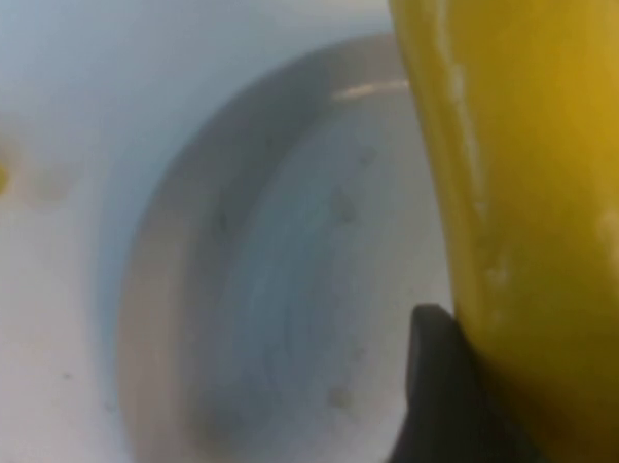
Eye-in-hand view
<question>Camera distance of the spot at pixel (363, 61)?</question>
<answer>22.8 centimeters.</answer>
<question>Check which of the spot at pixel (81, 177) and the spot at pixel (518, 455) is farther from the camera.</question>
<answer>The spot at pixel (81, 177).</answer>
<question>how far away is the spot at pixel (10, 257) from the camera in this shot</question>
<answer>22.1 centimeters.</answer>
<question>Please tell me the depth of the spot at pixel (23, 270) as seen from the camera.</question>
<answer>21.9 centimeters.</answer>
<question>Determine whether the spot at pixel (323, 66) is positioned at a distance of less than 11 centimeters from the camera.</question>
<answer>No.</answer>
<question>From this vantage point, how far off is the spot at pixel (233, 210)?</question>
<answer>22.5 centimeters.</answer>
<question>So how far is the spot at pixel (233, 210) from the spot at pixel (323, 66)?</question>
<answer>6.1 centimeters.</answer>
